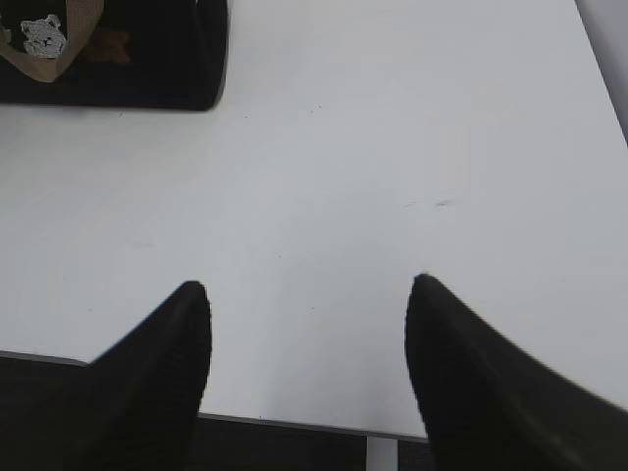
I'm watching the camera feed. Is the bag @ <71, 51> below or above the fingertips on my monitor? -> The bag @ <71, 51> appears above the fingertips in the image.
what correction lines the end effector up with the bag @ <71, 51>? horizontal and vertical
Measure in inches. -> 6.9 in to the left and 1.4 in up, then it's aligned.
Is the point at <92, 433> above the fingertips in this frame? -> No.
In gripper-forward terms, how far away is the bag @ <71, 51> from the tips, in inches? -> I'd say 11.5 in.
